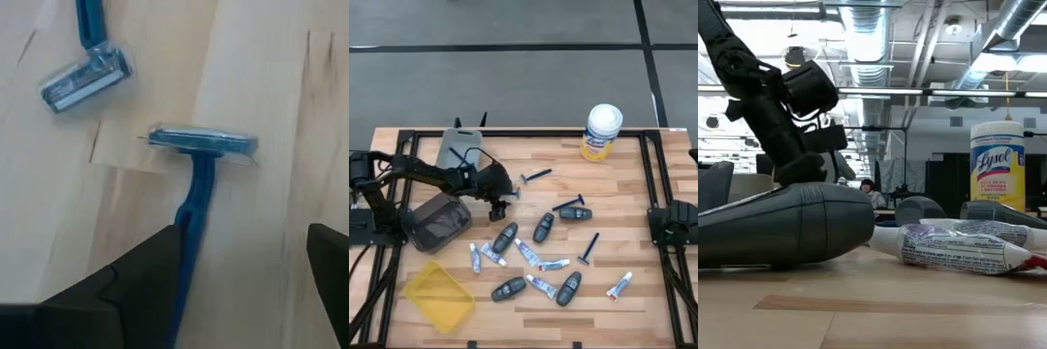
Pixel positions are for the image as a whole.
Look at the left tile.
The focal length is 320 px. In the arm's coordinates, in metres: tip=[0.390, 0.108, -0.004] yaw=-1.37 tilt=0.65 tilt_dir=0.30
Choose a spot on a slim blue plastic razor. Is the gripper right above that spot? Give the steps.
Slim blue plastic razor: pixel (194, 184)
Going straight down, the gripper lands at: (247, 235)
Offset right in the picture ≈ -0.021 m
Offset up in the picture ≈ 0.019 m
Picture right, in the arm's axes = (cos(yaw), sin(yaw)) = (cos(-1.37), sin(-1.37)) = (0.199, -0.980)
Picture up, in the arm's axes = (-sin(yaw), cos(yaw)) = (0.980, 0.199)
Move = offset right * picture right + offset up * picture up = -0.021 * (0.199, -0.980) + 0.019 * (0.980, 0.199) = (0.014, 0.024) m
Target = tip + move = (0.390, 0.108) + (0.014, 0.024) = (0.404, 0.132) m
Length of the move = sqrt(0.014^2 + 0.024^2) = 0.028 m
Lined up (within 0.02 m)? 0.028 >= 0.02, so no
